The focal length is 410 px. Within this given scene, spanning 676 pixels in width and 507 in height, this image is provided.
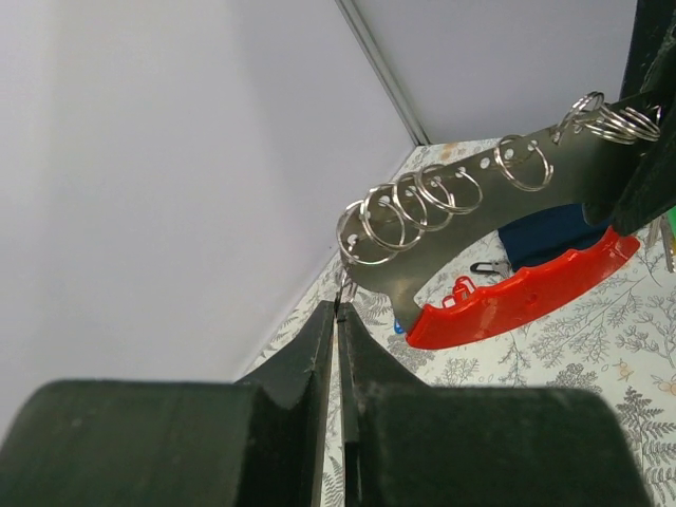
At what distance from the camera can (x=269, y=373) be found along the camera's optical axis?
0.084 metres

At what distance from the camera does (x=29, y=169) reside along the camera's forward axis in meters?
0.547

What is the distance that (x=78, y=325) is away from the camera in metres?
0.605

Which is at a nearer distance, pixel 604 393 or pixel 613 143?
pixel 613 143

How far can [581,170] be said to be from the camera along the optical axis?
6.14 inches

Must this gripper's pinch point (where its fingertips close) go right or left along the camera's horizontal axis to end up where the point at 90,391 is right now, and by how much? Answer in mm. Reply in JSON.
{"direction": "left", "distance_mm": 18}

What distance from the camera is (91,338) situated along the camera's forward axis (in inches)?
24.36

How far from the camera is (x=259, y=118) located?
0.748 m

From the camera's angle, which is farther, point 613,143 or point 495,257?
point 495,257

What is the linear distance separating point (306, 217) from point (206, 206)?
0.688ft

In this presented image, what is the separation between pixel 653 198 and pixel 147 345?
2.286 feet

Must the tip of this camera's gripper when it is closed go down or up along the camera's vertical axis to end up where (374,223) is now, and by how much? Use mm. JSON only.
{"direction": "up", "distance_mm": 31}

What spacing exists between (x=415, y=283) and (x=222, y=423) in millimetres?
128

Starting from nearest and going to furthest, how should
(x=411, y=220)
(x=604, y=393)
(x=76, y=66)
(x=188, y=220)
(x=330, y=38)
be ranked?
(x=411, y=220) < (x=604, y=393) < (x=76, y=66) < (x=188, y=220) < (x=330, y=38)

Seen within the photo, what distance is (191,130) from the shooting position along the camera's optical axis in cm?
67.4

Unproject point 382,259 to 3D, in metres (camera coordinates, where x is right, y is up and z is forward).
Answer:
(0.015, 0.000, 0.146)

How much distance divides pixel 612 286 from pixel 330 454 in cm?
41.1

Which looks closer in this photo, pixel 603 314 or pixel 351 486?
pixel 351 486

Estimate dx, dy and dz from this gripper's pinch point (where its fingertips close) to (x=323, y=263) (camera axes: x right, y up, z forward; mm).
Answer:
(-32, 9, 730)

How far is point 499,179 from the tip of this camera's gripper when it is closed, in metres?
0.077

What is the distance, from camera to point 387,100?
0.939 metres

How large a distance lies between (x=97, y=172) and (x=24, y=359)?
28.3 cm

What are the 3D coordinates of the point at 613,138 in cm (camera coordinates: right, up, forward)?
(10.3, 4.5, 15.3)

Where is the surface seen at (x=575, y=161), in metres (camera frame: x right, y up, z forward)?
(0.088, 0.037, 0.153)

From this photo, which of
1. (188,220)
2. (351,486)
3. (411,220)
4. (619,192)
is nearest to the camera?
(351,486)

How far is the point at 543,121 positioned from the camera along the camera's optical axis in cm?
78.2

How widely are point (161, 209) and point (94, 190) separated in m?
0.097
